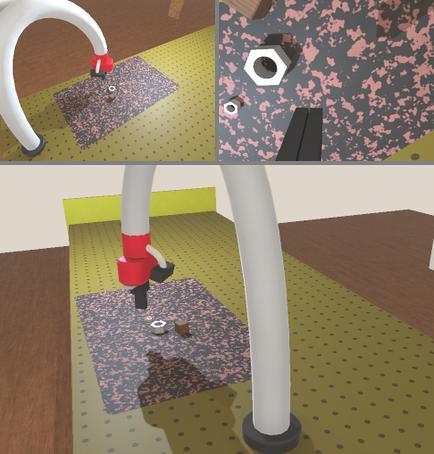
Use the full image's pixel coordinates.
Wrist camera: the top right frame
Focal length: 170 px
- how far away is the nut at (260, 71) from the camera in this shot
Use centimeters. Round it.
- 16 cm
- Is the point at (416, 140) in excess of 8 cm from the lens? True or false?
- true
- Need depth of the point at (237, 160) from the camera. Use centimeters. Round it.
- 21 cm
- How much more distant from the viewpoint is the point at (351, 140) than the point at (306, 18) (centimeters)? Round it.
- 5 cm
- how far the point at (351, 140) from the nut at (260, 71)
Use centimeters. Round it.
- 12 cm
- What is the Euclidean distance between the point at (237, 160) and the point at (371, 5) (centimeters)? Round it.
- 22 cm
- what is distance of the point at (240, 34) to the camera
Use centimeters. Round it.
- 15 cm
